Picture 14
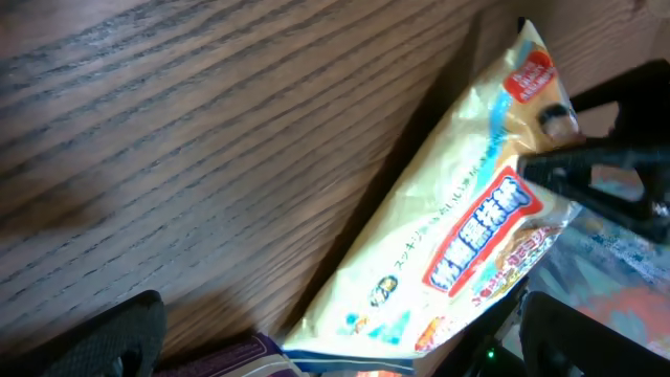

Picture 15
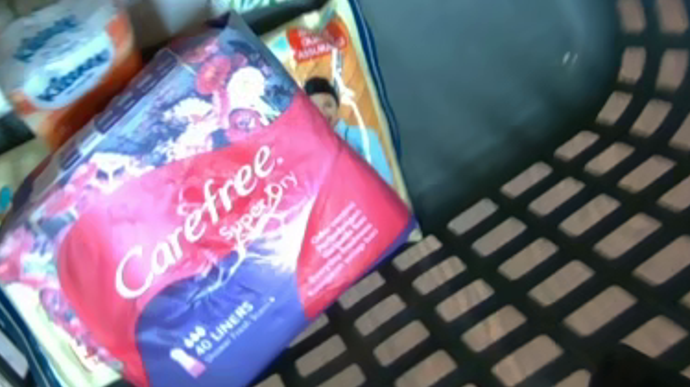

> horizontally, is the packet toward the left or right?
left
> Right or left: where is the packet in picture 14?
right
